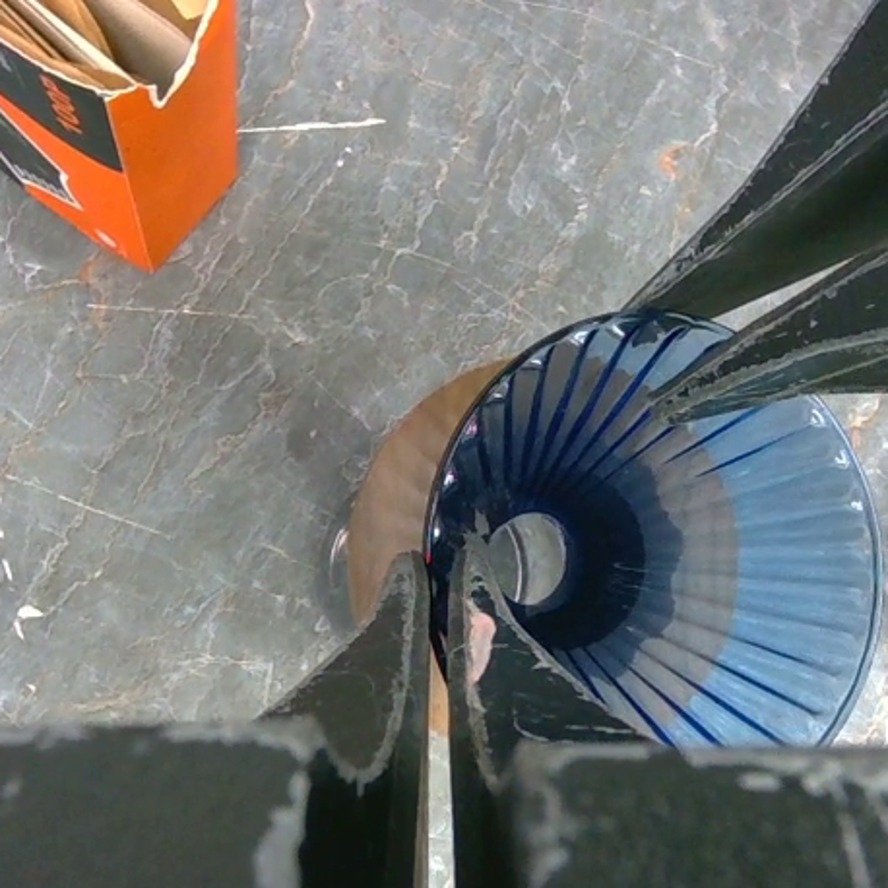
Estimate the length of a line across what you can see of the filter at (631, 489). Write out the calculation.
Real size ~ 9.2 cm
Endpoints: (495, 380), (863, 675)
Size in pixels = sqrt((863 - 495)**2 + (675 - 380)**2) = 472 px
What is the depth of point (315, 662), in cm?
32.5
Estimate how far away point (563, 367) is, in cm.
16.2
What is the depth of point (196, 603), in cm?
31.7
